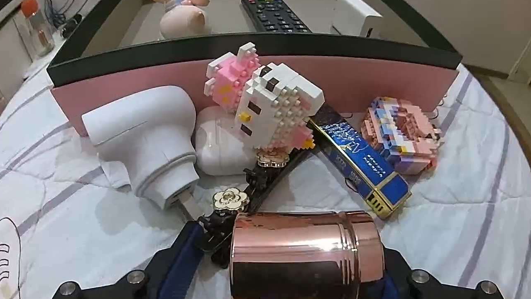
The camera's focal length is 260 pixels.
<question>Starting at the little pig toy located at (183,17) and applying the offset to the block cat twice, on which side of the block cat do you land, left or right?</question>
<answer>Right.</answer>
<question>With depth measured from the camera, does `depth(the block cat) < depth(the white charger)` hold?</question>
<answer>Yes.</answer>
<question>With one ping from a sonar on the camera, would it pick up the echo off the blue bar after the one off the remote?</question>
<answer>No.</answer>
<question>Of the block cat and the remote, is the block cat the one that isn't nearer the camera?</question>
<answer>No.</answer>
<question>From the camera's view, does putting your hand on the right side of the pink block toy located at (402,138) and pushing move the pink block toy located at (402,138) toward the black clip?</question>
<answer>Yes.</answer>
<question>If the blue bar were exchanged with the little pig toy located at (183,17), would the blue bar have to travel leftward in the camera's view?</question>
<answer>Yes.</answer>
